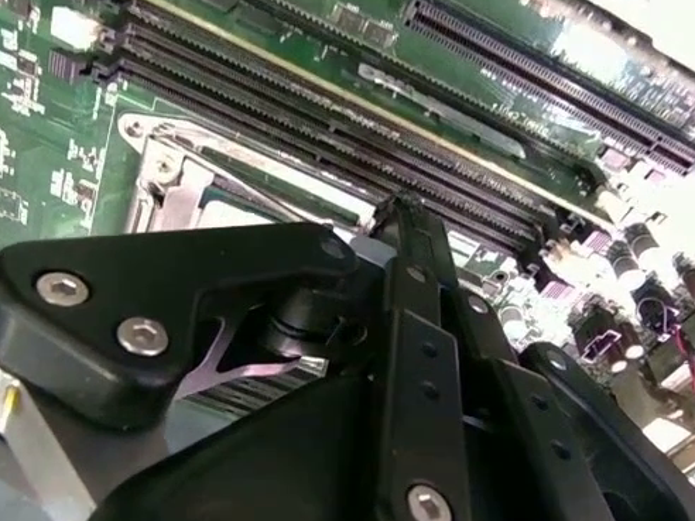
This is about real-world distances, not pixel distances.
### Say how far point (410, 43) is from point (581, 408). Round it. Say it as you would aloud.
four inches

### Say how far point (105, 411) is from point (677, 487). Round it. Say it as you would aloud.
four inches

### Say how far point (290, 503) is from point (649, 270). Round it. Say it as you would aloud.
six inches

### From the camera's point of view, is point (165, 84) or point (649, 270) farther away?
point (649, 270)

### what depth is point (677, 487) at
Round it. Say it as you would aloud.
four inches

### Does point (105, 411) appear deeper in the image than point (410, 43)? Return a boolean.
false

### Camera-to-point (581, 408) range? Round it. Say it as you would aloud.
four inches

